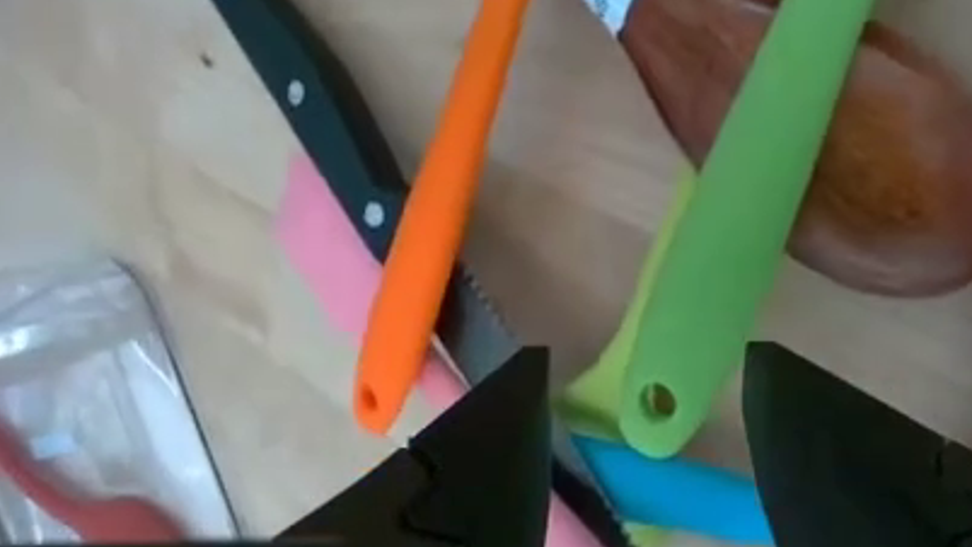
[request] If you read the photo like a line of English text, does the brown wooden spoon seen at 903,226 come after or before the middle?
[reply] after
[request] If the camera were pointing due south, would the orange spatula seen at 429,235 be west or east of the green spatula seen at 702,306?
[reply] east
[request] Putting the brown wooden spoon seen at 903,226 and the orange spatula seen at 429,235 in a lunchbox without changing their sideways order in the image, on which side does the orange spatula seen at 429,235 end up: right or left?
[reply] left
